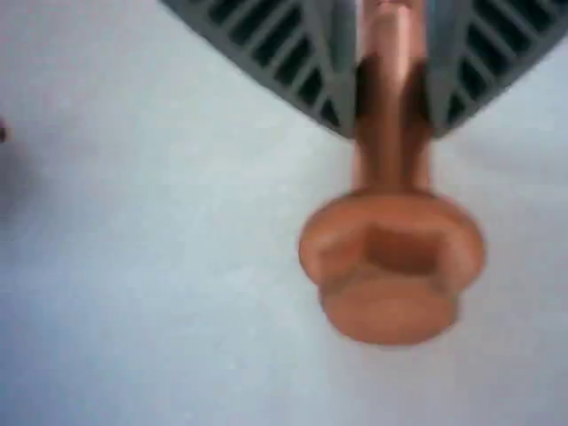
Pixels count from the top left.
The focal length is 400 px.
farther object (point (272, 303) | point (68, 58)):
Point (272, 303).
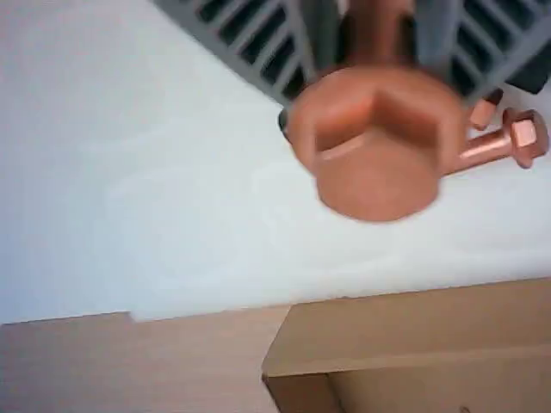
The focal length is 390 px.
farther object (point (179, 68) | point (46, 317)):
Point (179, 68).
